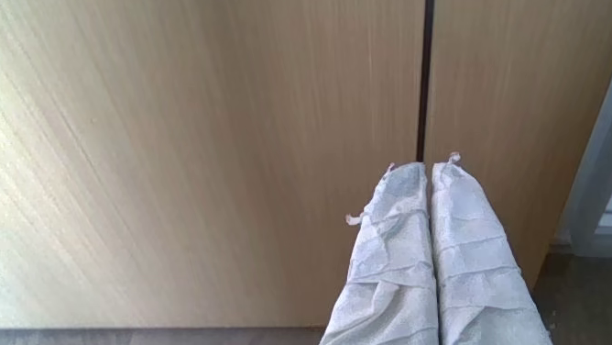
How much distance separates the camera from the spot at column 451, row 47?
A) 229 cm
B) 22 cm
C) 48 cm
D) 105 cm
C) 48 cm

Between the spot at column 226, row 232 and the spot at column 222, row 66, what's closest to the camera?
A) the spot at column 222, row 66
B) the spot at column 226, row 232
A) the spot at column 222, row 66

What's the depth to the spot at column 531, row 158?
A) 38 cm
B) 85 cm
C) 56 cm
C) 56 cm

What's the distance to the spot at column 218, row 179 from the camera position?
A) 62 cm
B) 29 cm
A) 62 cm

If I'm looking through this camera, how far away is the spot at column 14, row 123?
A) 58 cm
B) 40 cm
A) 58 cm

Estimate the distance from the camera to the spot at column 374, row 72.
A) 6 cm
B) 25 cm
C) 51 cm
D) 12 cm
C) 51 cm

